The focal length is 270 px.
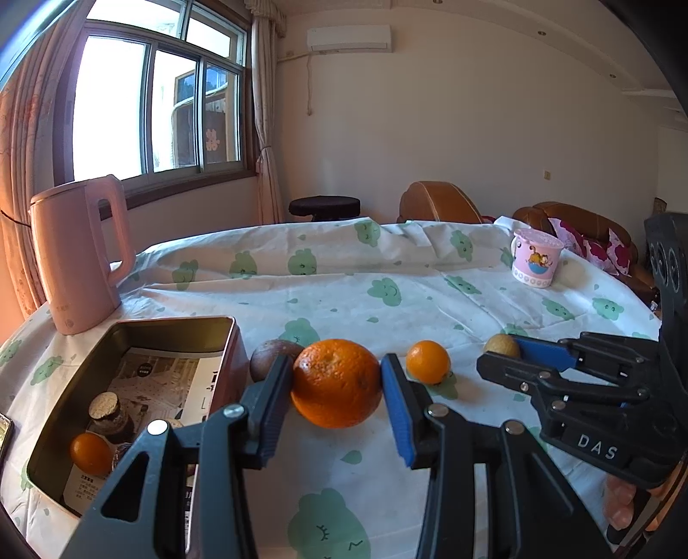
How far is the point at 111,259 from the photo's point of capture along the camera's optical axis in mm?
399

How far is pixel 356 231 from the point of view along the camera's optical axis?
43.2 cm

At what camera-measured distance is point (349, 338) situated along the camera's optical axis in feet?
0.86

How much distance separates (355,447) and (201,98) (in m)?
2.04

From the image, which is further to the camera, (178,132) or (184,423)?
(178,132)

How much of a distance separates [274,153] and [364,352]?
252.4 cm

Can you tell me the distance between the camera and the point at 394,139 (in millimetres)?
2124

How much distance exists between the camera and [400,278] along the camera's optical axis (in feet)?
1.25

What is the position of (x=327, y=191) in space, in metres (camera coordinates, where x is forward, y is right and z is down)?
(2.465, -0.096, -1.015)

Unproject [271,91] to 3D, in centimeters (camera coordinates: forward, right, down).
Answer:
(178.9, -57.9, -181.2)

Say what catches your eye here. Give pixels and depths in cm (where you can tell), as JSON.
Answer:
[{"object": "pink lidded cup", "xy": [536, 262], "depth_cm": 35.1}, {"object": "pink kettle", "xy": [80, 254]}, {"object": "metal tin", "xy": [172, 329], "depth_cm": 21.8}]

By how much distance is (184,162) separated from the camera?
54.54 inches

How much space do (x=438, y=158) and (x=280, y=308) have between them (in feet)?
8.10

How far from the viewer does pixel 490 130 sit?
1871 millimetres

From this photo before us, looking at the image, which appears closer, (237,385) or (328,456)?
(328,456)

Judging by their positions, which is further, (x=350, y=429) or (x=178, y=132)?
(x=178, y=132)

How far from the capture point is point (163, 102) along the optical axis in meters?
1.00

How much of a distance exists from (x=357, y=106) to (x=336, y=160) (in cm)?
59.1
